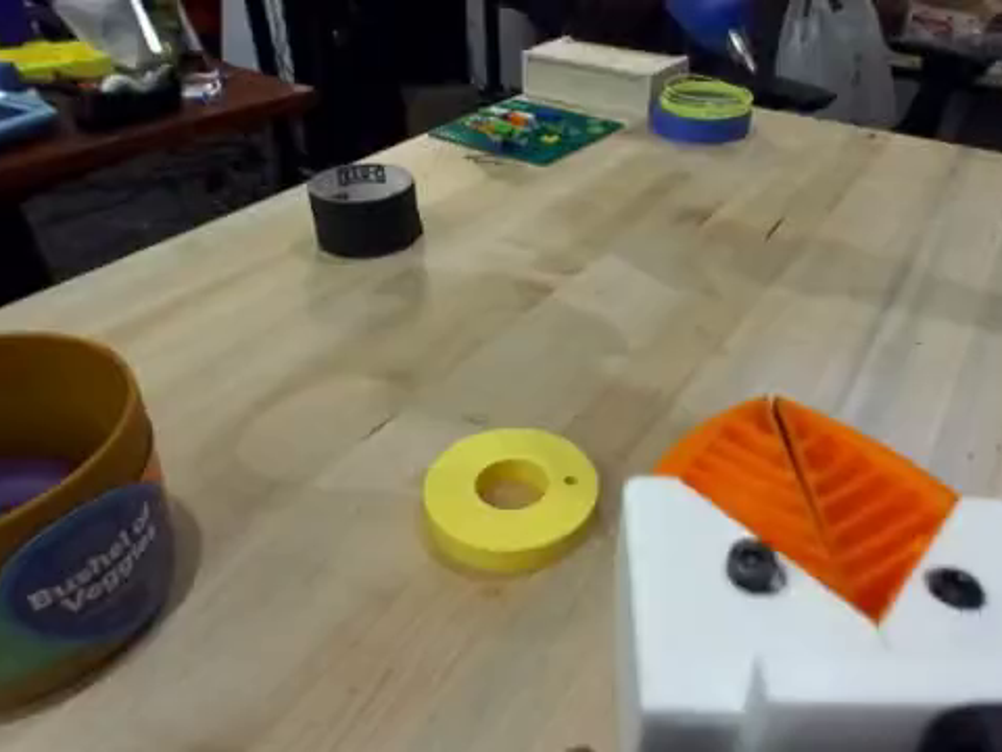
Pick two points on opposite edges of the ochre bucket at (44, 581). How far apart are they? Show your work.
Actual size ≈ 15.0 cm
Opposite edges: (50, 335), (50, 692)
Size in the image = 692 - 335 = 357 px
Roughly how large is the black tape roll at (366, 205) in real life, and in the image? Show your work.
Actual size ≈ 8.0 cm
Opposite edges: (315, 219), (416, 201)
Size in the image = √((416 - 315)² + (219 - 201)²) = 103 px
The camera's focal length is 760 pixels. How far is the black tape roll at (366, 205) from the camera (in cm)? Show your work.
Depth = focal length · actual size / size in the image = 760 · 8.0 / 103 = 59.0 cm
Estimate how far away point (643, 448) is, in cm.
43.6
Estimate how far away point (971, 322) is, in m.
0.56
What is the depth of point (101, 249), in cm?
255.2
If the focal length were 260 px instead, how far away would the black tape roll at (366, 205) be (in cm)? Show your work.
Depth = focal length · actual size / size in the image = 260 · 8.0 / 103 = 20.2 cm
